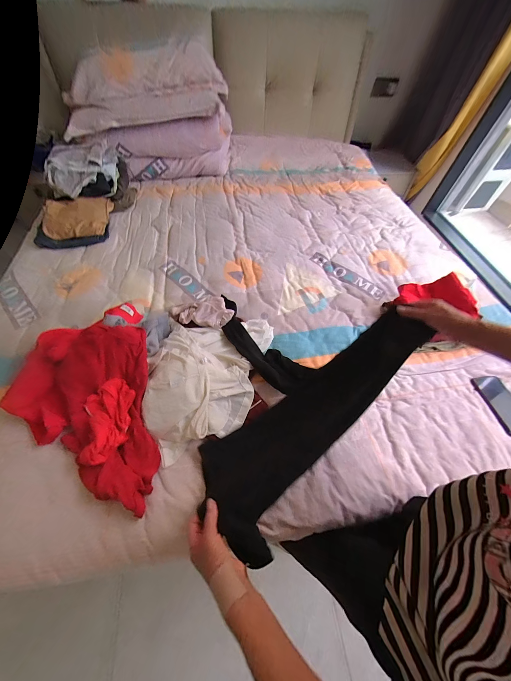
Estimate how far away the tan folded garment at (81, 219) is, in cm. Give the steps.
Opposite edges: (41, 220), (110, 215)
Actual size ≈ 28.1 cm
Size in the image = √((110 − 41)² + (220 − 215)²) = 69 px
Focal length ≈ 240 px
Depth = focal length × actual size ÷ size in the image = 240 × 28.1 ÷ 69 = 97.7 cm
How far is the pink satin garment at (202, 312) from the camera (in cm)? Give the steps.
Opposite edges: (171, 309), (234, 314)
Actual size ≈ 19.4 cm
Size in the image = √((234 − 171)² + (314 − 309)²) = 63 px
Depth = focal length × actual size ÷ size in the image = 240 × 19.4 ÷ 63 = 73.9 cm
